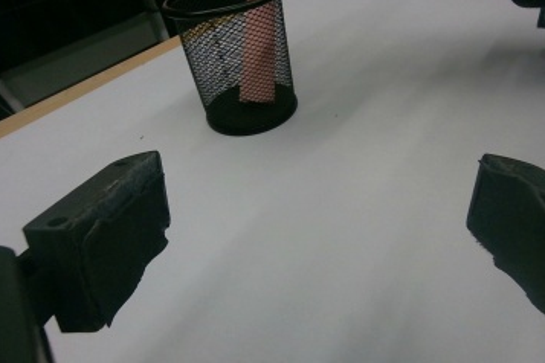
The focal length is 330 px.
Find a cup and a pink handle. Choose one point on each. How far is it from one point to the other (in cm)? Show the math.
Cup: pixel (238, 75), depth ≈ 24.6 cm
Pink handle: pixel (258, 66), depth ≈ 24.5 cm
Difference in the image plane ≈ 1.6 cm
Depth difference = 24.6 − 24.5 = 0.1 cm
Distance = √(difference in the image plane² + depth difference²) = √(1.6² + 0.1²) = 1.6 cm
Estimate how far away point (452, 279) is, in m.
0.160
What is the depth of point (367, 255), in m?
0.176
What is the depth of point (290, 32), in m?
0.440
